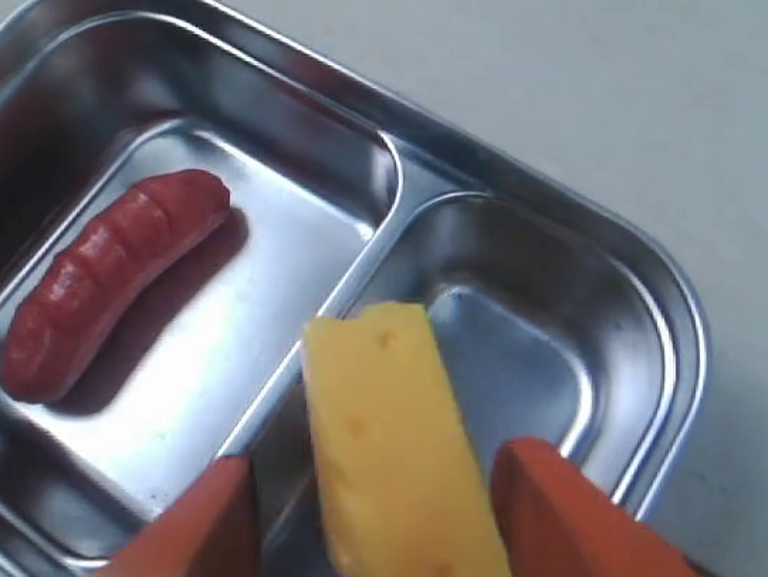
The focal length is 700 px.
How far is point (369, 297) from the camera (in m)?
0.196
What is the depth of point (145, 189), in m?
0.227
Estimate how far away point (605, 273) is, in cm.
19.0
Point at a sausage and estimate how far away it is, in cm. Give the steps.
Location: (168, 213)
Endpoints: (3, 387), (202, 170)
Span in the image = √((202 - 3)² + (387 - 170)²) = 294 px
True span ≈ 9.2 cm
Depth = focal length × true span / span in the image = 700 × 9.2 / 294 = 21.9 cm
